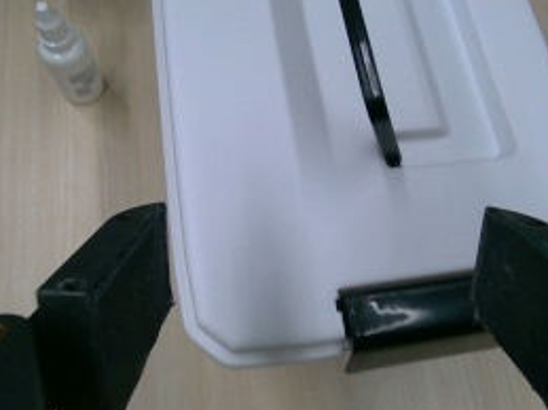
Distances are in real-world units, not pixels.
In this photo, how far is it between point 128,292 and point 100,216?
25.6 centimetres

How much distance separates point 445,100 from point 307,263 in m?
0.098

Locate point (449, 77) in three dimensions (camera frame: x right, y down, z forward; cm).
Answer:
(7.9, -5.8, 20.5)

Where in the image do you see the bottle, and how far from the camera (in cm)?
(70, 58), 28.8 cm

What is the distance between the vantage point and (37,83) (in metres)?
0.343

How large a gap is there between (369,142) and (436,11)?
8.3 centimetres

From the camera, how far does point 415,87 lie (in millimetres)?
201

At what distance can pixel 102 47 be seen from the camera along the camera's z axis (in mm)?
358

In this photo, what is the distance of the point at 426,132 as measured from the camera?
0.637 ft

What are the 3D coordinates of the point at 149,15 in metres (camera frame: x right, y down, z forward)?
(-0.102, -0.154, 0.371)

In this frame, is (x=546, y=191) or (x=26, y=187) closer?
(x=546, y=191)

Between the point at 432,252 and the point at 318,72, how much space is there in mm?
87

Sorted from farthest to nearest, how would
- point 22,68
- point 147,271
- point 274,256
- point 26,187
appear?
point 22,68
point 26,187
point 274,256
point 147,271

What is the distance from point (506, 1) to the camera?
0.216m

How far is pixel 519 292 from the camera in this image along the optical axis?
8.4cm

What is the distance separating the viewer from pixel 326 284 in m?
0.166

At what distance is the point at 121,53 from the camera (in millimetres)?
357

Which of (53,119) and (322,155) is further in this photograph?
(53,119)
